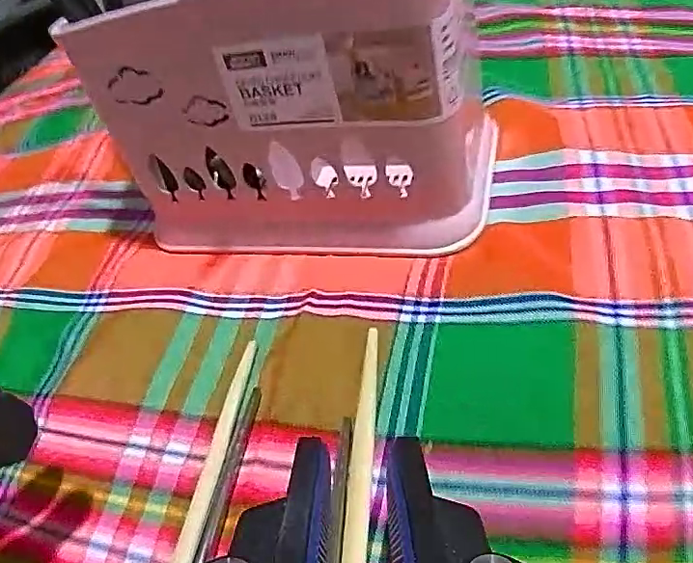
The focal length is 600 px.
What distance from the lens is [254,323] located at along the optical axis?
0.212 m

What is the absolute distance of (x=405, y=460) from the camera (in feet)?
0.361

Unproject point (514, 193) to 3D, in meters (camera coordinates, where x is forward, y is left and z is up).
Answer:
(0.230, -0.067, 0.036)

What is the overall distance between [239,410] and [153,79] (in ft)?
0.391

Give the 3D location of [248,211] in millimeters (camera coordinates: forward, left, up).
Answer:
(236, 39, 28)

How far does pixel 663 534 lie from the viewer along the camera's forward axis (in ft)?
0.413

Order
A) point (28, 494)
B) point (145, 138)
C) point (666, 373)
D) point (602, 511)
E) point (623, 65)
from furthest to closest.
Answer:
point (623, 65)
point (145, 138)
point (28, 494)
point (666, 373)
point (602, 511)

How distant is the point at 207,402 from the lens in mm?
192

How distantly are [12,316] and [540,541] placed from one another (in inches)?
9.51

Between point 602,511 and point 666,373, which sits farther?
point 666,373

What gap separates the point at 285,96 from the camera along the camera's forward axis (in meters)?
0.188

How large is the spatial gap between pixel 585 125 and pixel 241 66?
0.158 meters

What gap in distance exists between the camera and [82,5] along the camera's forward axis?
0.203 metres

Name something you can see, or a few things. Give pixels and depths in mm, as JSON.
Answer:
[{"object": "pink utensil basket", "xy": [300, 115], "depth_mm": 193}]

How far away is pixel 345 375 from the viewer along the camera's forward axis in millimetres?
187

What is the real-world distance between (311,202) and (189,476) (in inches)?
4.30

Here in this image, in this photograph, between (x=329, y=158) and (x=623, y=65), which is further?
(x=623, y=65)

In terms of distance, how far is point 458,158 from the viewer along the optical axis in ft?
0.656
